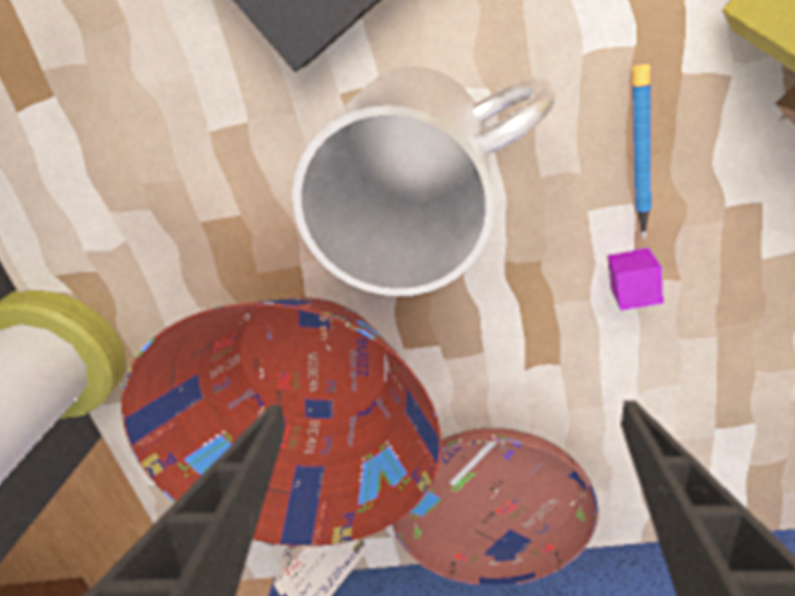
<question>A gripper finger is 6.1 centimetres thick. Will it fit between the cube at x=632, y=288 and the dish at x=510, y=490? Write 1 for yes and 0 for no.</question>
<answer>1</answer>
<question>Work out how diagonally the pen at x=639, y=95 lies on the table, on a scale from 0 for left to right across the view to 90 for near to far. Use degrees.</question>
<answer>78</answer>
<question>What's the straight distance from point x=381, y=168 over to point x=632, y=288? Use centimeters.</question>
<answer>15.7</answer>
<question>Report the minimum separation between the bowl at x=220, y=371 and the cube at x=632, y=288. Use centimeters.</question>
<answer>12.0</answer>
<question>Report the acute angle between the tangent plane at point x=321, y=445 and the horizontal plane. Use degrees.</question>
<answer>61</answer>
